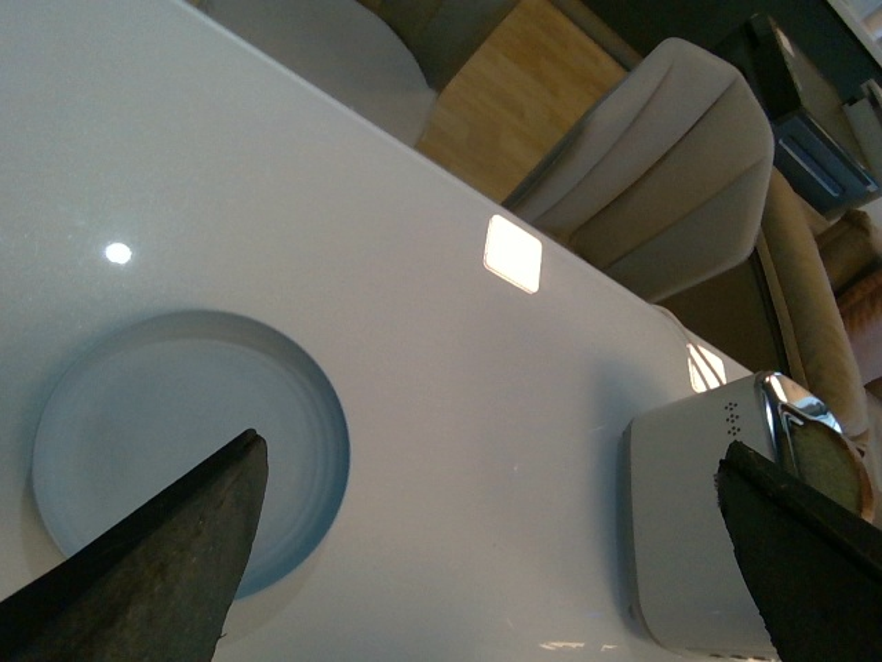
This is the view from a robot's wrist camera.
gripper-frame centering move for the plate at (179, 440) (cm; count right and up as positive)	-18.3, -17.3
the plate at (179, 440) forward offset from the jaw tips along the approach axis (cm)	20.6
